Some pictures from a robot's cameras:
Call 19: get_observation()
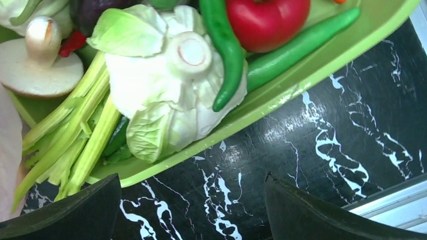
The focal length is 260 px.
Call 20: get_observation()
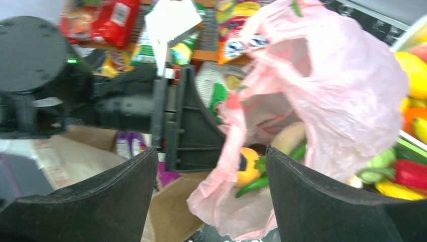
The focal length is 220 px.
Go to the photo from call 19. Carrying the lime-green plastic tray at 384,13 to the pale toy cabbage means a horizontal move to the left in the frame.
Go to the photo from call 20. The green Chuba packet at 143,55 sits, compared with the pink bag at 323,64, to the left in the photo.
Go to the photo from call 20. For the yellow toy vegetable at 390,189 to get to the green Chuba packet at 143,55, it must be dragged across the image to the left.
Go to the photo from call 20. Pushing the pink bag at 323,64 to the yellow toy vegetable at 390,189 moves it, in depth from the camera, farther
